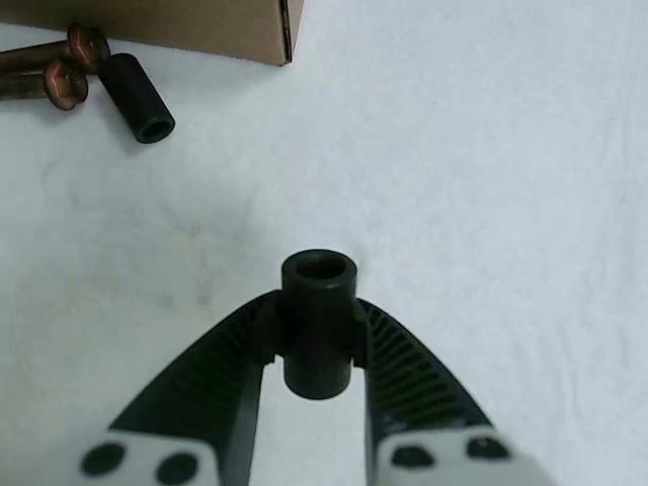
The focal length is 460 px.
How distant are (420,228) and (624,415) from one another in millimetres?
111

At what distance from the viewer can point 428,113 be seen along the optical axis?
208mm

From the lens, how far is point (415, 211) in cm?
20.0

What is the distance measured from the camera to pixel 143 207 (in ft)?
0.648

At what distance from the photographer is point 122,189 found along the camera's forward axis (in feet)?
0.652

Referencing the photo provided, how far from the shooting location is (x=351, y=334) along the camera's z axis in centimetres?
12.7

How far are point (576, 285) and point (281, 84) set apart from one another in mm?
156

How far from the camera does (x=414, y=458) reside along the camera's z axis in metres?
0.074

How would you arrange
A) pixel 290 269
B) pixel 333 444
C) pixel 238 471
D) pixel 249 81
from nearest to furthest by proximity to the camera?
1. pixel 238 471
2. pixel 290 269
3. pixel 333 444
4. pixel 249 81

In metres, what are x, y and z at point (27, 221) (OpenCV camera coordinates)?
(-0.131, -0.009, 0.195)

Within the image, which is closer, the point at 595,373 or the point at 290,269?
the point at 290,269

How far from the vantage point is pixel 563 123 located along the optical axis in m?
0.208

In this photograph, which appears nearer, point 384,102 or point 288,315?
point 288,315

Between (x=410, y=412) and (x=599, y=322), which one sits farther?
(x=599, y=322)

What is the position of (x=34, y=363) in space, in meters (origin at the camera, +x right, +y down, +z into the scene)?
(-0.121, 0.049, 0.185)

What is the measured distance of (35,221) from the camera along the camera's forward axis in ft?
0.642

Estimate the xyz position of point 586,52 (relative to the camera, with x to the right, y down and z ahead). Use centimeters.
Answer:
(11.9, -9.0, 21.6)

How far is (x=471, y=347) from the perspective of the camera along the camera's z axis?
0.620 feet

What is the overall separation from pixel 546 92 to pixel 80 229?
21.6cm

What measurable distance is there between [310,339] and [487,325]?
0.322 feet

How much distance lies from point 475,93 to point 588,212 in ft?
0.239

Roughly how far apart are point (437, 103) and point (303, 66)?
64 mm

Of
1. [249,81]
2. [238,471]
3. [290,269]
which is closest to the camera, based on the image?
[238,471]
